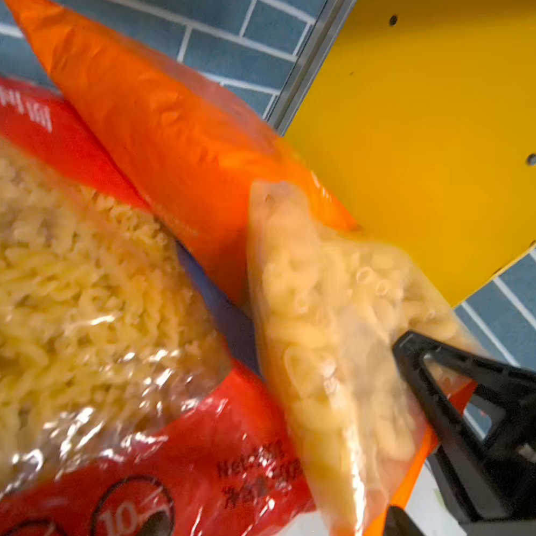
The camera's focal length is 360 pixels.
Need to align with the orange bag @ (x=186, y=139): what's my horizontal and vertical correction? In inches, please.
left: 1, up: 3

how far ahead along the gripper direction is the orange bag @ (x=186, y=139)
In inches, please.
4

